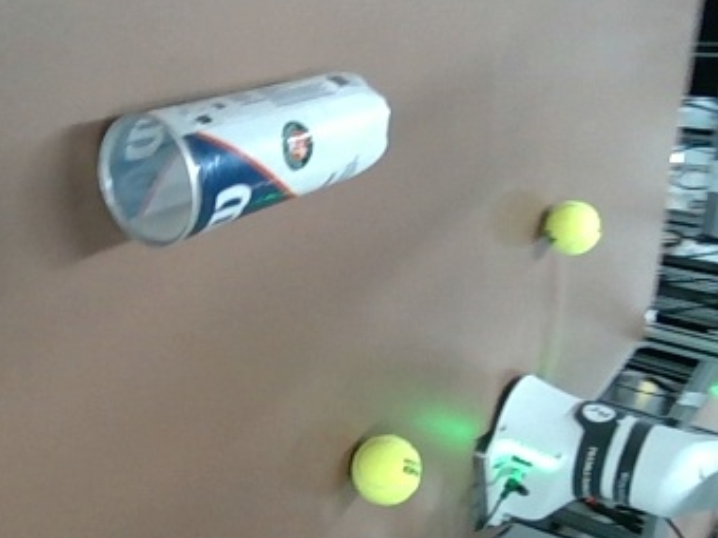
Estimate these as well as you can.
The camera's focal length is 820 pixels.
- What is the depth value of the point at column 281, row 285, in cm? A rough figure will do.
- Around 64 centimeters.
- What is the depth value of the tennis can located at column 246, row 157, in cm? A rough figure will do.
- Around 47 centimeters.
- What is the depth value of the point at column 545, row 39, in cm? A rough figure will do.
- Around 97 centimeters.
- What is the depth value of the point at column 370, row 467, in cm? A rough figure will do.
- Around 77 centimeters.
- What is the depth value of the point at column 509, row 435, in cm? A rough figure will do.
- Around 108 centimeters.
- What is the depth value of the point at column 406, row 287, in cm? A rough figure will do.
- Around 81 centimeters.
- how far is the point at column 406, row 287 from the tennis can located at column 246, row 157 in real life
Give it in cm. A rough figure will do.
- Around 37 centimeters.
